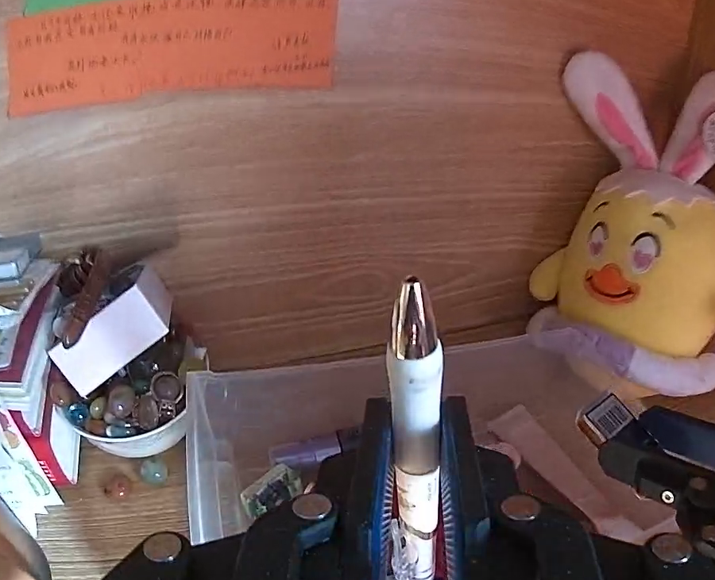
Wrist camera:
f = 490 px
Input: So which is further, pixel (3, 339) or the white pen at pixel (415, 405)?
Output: Pixel (3, 339)
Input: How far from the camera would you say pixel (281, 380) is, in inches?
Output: Around 10.7 inches
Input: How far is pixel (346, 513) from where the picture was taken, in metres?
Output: Around 0.081 metres
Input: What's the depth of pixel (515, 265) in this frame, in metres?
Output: Around 0.415 metres
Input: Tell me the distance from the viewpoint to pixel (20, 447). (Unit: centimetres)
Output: Around 22.1 centimetres
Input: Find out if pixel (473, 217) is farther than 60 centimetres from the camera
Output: No
